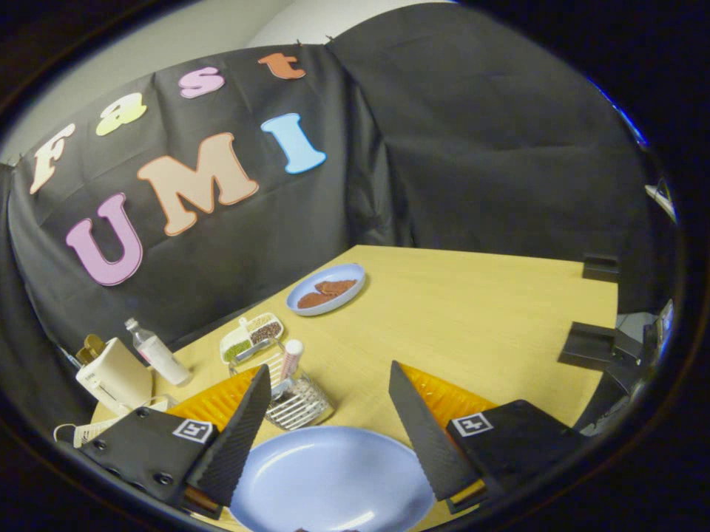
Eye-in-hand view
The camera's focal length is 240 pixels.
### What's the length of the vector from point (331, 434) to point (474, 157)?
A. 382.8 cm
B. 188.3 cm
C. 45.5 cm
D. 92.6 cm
D.

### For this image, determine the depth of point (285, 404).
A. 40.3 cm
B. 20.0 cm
B.

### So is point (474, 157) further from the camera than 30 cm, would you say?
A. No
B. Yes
B.

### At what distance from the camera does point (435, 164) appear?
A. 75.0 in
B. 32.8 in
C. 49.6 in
B.

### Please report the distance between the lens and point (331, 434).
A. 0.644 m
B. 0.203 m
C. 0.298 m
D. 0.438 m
B.

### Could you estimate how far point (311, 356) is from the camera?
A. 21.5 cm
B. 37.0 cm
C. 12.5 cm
B.

